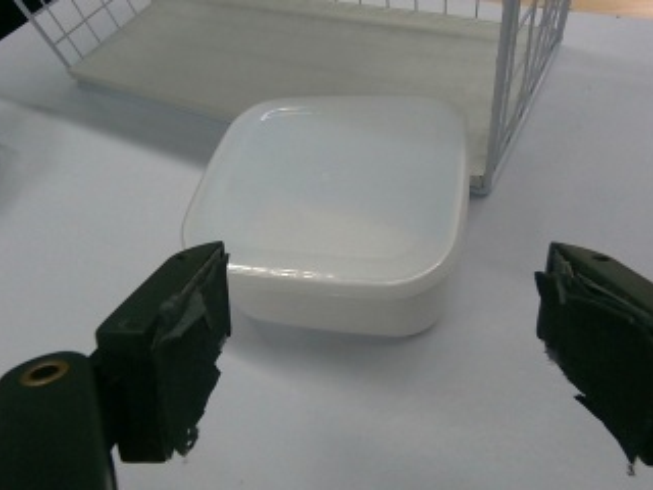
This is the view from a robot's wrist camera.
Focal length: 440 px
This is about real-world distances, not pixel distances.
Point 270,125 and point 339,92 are 10.8 cm apart.
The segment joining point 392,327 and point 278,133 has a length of 11.2 cm.
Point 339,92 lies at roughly 32.0 cm from the camera.
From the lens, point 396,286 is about 16.9 cm away.
